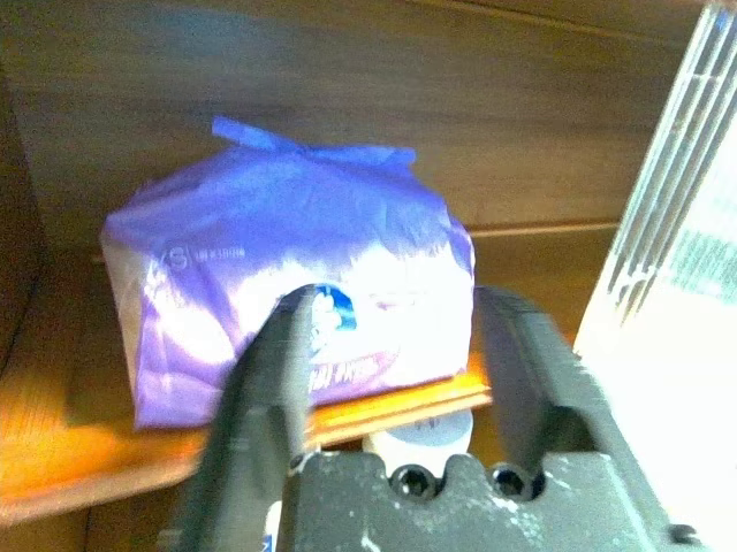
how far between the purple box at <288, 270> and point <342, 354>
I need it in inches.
Roughly 1.8 in in a straight line.
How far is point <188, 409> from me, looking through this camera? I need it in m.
The camera is 0.174 m from point <188, 409>.
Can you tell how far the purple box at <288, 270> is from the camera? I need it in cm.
That's 18.3 cm.
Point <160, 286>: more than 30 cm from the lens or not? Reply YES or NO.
NO
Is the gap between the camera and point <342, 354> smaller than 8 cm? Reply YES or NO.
NO
